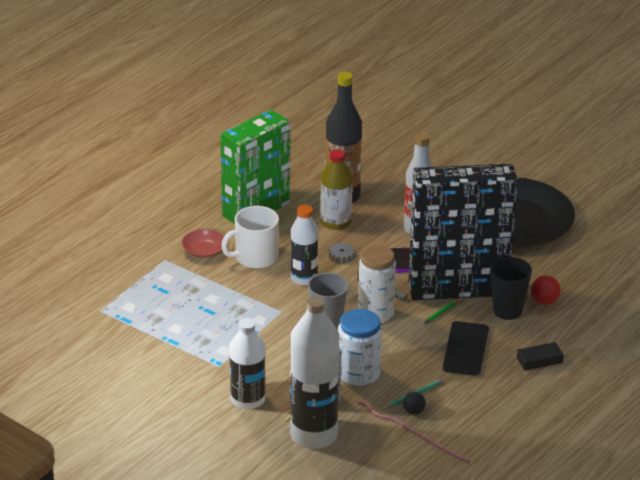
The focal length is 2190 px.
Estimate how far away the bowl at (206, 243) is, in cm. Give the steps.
Actual span ~ 8.1 cm
Edges: (182, 243), (221, 243)
Span in the image = 221 - 182 = 39 px
Depth = focal length * actual span / span in the image = 2190 * 8.1 / 39 = 454.8 cm
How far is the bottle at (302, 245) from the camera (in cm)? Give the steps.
Actual span ~ 5.2 cm
Edges: (291, 245), (317, 245)
Span in the image = 317 - 291 = 26 px
Depth = focal length * actual span / span in the image = 2190 * 5.2 / 26 = 438.0 cm
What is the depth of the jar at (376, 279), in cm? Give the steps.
Actual span ~ 13.6 cm
Edges: (376, 313), (378, 245)
Span in the image = sqrt((378 - 376)**2 + (313 - 245)**2) = 68 px
Depth = focal length * actual span / span in the image = 2190 * 13.6 / 68 = 438.0 cm
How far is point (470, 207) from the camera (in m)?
4.286
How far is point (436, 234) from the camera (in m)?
4.318
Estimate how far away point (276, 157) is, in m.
4.578
